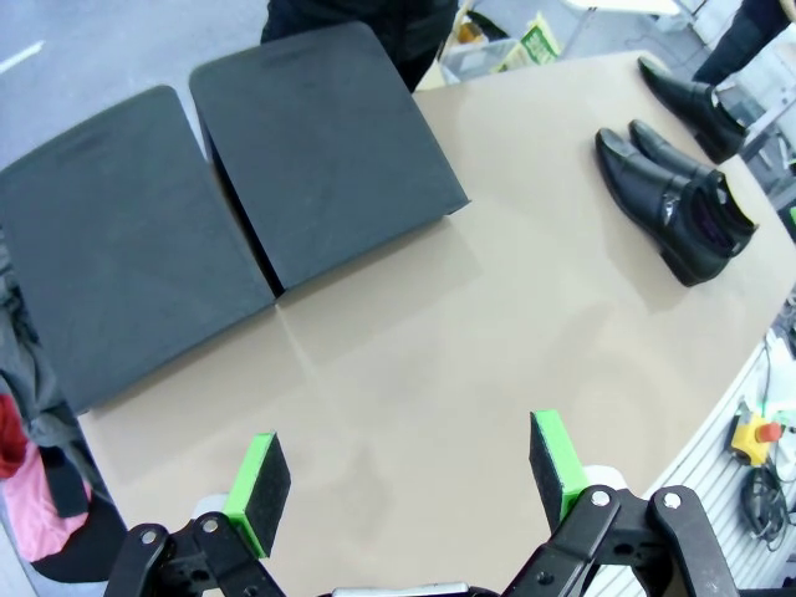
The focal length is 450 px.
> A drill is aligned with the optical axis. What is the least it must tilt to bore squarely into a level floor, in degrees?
roughly 23 deg
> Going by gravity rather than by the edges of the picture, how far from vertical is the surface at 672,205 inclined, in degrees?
roughly 35 deg
